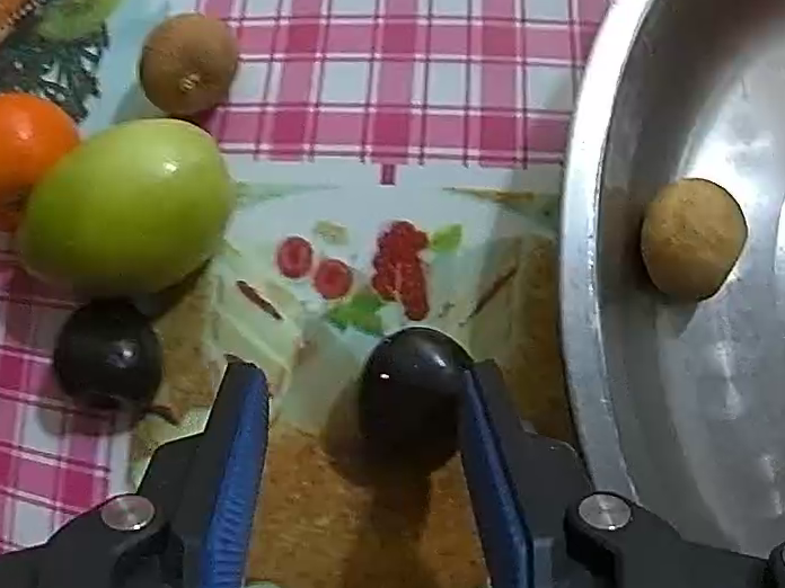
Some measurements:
If you stood in front of the camera facing into its lens, which hand would be on the side of the green fruit at pixel column 135, row 207: right or left? Answer: right
Someone sees this photo directly on a screen. Which half, left or right, should they look at to find the green fruit at pixel column 135, row 207? Answer: left
